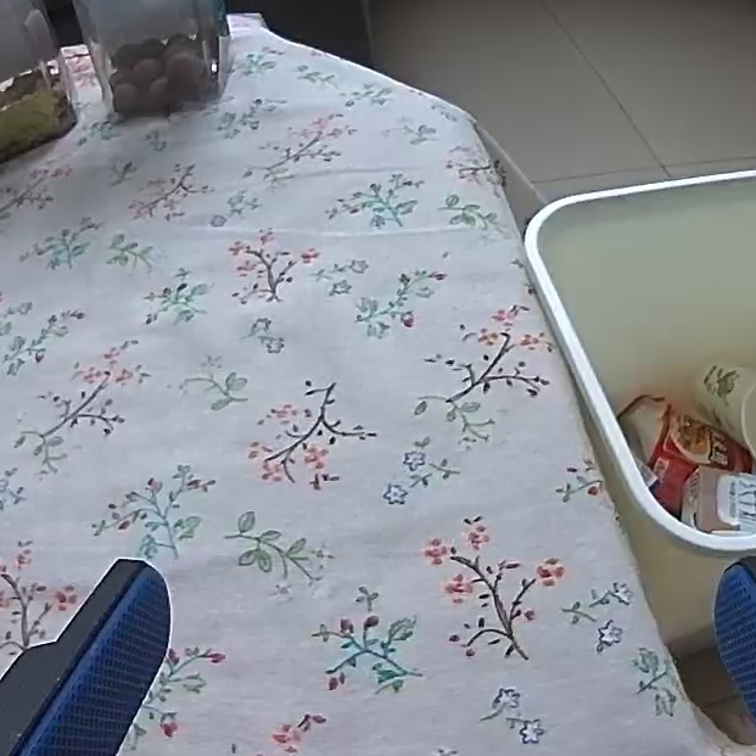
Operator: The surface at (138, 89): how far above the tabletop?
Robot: 2.0 cm.
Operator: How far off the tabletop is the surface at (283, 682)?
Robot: 0.0 cm.
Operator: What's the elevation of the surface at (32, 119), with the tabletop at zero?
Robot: 2.3 cm.
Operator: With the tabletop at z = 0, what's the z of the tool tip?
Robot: 15.0 cm.
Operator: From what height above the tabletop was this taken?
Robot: 27.3 cm.
